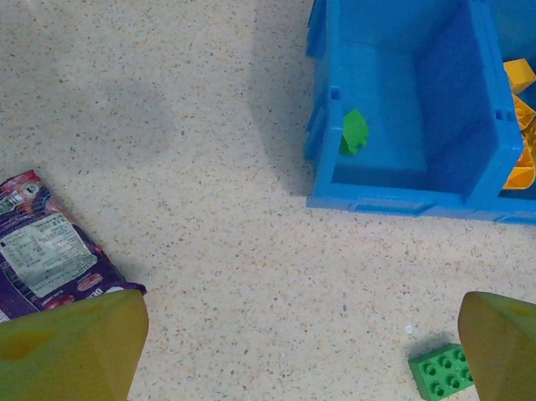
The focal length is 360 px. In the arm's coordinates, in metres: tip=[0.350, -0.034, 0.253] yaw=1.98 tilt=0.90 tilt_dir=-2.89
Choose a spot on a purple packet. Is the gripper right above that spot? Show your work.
Purple packet: at (52, 266)
Going straight down, the gripper lands at: (247, 327)
Error right in the image ≈ -0.158 m
Error up in the image ≈ 0.041 m
Image right, in the arm's axes = (cos(yaw), sin(yaw)) = (cos(1.98), sin(1.98)) = (-0.398, 0.917)
Image up, in the arm's axes = (-sin(yaw), cos(yaw)) = (-0.917, -0.398)
Move = error right × image right + error up × image up = -0.158 × (-0.398, 0.917) + 0.041 × (-0.917, -0.398) = (0.025, -0.161) m
Goal = tip + move = (0.350, -0.034) + (0.025, -0.161) = (0.375, -0.195) m
Length of the move = √(0.025² + (-0.161)²) = 0.163 m
Lined up (within 0.02 m)? 0.163 ≥ 0.02, so no
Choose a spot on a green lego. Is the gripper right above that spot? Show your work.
Green lego: at (355, 137)
Going straight down, the gripper lands at: (247, 327)
Error right in the image ≈ 0.095 m
Error up in the image ≈ 0.180 m
Image right, in the arm's axes = (cos(yaw), sin(yaw)) = (cos(1.98), sin(1.98)) = (-0.398, 0.917)
Image up, in the arm's axes = (-sin(yaw), cos(yaw)) = (-0.917, -0.398)
Move = error right × image right + error up × image up = 0.095 × (-0.398, 0.917) + 0.180 × (-0.917, -0.398) = (-0.203, 0.015) m
Goal = tip + move = (0.350, -0.034) + (-0.203, 0.015) = (0.147, -0.019) m
Length of the move = √((-0.203)² + 0.015²) = 0.204 m
Lined up (within 0.02 m)? 0.204 ≥ 0.02, so no
